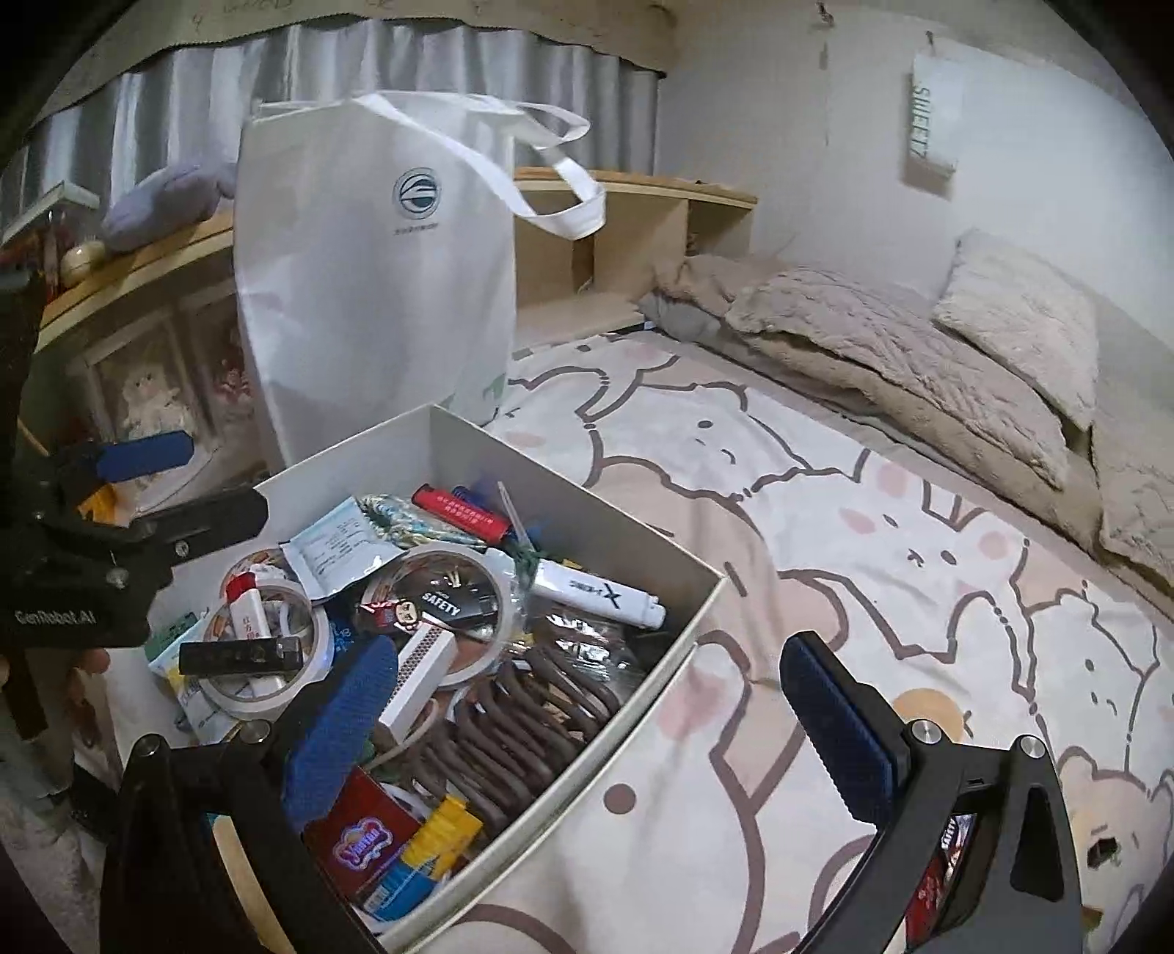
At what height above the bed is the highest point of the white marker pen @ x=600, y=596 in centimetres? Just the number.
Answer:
9.6
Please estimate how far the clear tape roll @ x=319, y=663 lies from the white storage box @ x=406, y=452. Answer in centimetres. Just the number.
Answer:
19.4
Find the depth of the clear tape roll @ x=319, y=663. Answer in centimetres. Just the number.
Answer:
19.2
